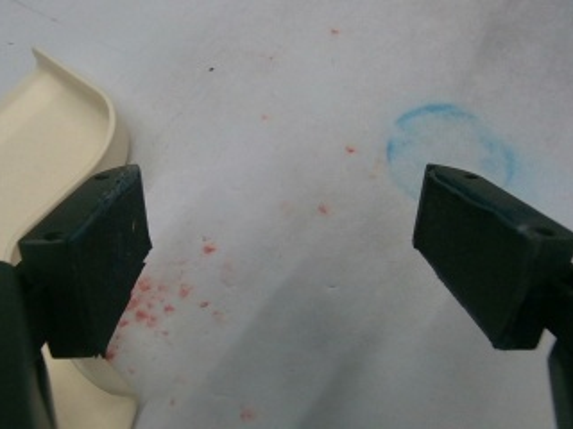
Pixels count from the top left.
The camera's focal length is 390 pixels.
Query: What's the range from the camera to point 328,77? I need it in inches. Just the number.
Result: 7.1
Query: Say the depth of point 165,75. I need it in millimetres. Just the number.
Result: 194
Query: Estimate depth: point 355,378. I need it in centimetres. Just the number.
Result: 12.1
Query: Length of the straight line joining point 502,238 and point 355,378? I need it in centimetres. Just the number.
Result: 6.5
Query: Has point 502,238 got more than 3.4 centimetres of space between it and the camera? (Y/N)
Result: Y
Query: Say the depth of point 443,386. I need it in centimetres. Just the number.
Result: 11.8
